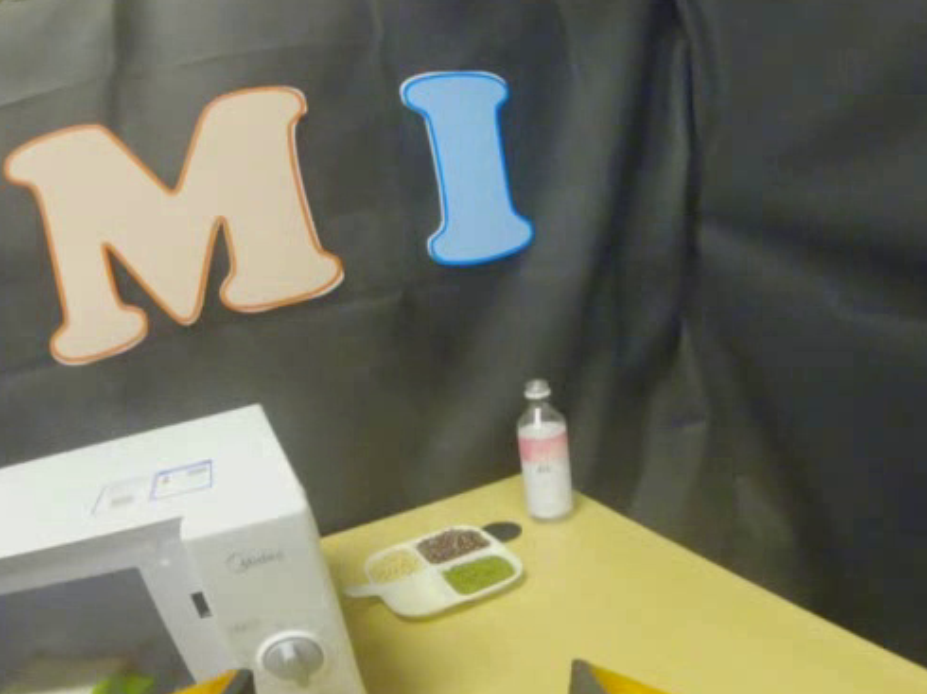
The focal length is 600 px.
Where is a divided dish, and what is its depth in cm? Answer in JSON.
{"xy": [439, 568], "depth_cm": 68.2}
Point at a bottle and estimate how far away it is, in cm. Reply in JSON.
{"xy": [542, 451], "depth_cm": 71.2}
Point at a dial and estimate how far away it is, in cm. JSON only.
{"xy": [292, 657], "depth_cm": 37.0}
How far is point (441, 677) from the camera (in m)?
0.510
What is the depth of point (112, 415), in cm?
67.7
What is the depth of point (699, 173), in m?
0.800
